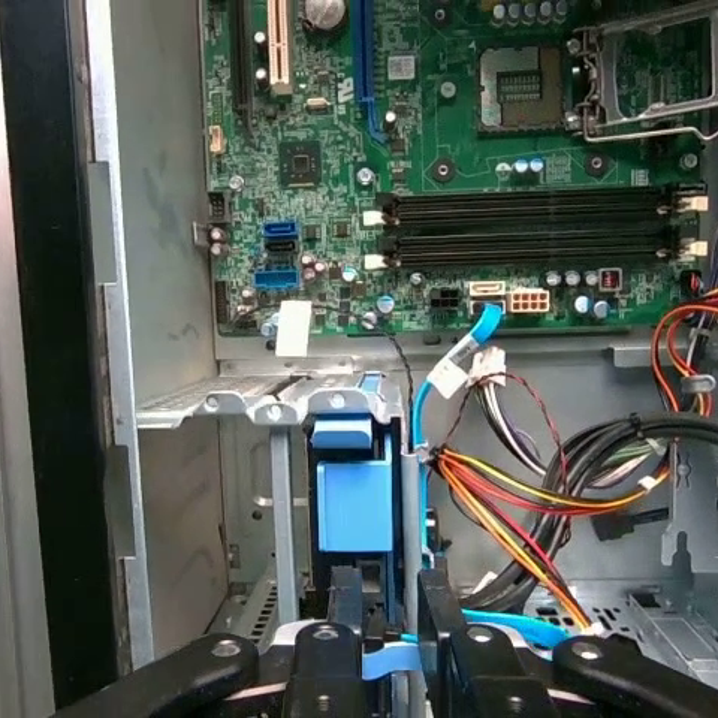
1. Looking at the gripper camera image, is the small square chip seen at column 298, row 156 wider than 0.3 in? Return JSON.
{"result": true}
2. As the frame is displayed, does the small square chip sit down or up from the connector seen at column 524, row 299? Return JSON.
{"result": "up"}
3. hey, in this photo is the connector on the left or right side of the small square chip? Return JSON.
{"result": "right"}
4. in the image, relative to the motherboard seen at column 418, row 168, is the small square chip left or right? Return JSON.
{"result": "left"}
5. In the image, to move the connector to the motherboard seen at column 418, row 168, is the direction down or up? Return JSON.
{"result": "up"}
